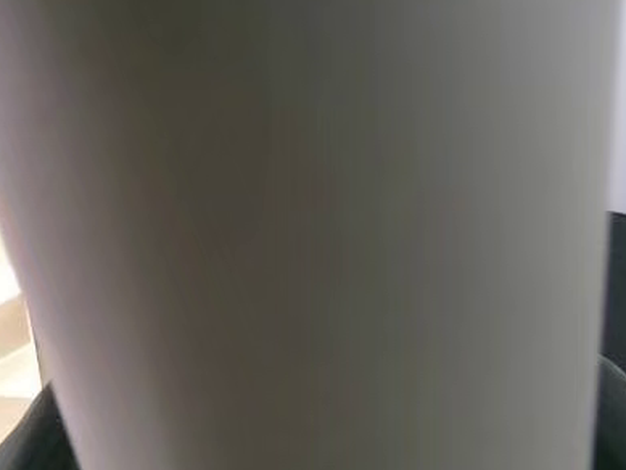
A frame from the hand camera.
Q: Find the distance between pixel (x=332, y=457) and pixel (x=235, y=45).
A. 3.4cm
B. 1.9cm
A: A
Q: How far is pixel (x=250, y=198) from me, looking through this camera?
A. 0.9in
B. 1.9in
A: B
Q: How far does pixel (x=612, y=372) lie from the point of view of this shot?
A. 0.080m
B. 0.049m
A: A
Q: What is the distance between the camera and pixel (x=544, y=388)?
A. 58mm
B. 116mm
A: A
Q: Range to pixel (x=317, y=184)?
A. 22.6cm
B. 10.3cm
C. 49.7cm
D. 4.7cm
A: D
